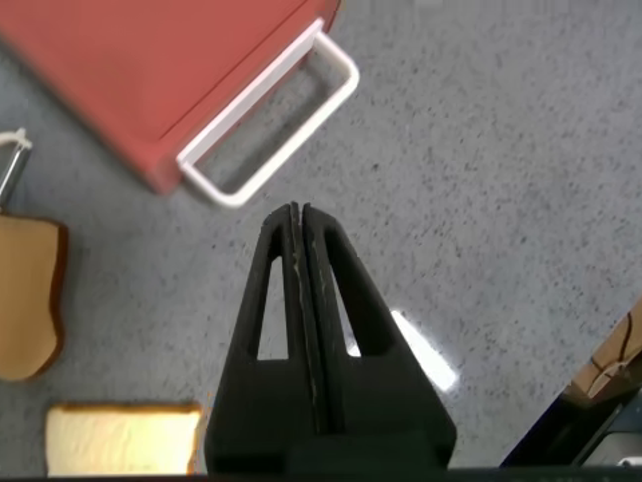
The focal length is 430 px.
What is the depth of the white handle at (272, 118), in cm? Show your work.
True size ≈ 14.9 cm
Endpoints: (200, 189), (342, 51)
Size in the image = √((342 − 200)² + (189 − 51)²) = 198 px
Distance = focal length × true size ÷ size in the image = 430 × 14.9 ÷ 198 = 32.4 cm
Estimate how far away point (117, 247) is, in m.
0.338
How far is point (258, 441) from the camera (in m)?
0.067
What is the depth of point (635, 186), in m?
0.379
